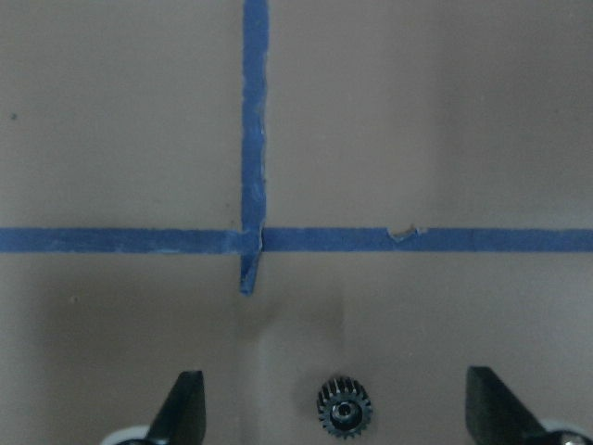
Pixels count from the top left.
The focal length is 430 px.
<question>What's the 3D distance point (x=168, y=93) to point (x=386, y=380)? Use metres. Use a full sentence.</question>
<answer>The actual distance between point (x=168, y=93) and point (x=386, y=380) is close to 0.147 m.</answer>
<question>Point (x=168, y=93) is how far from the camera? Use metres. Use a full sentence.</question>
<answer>From where the picture was taken, point (x=168, y=93) is about 0.167 m away.</answer>
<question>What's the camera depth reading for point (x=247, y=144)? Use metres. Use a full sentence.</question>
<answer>In this image, the depth of point (x=247, y=144) is roughly 0.170 m.</answer>
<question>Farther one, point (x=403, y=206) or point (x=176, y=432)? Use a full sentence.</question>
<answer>Between point (x=403, y=206) and point (x=176, y=432), the one lying at greater depth is point (x=403, y=206).</answer>
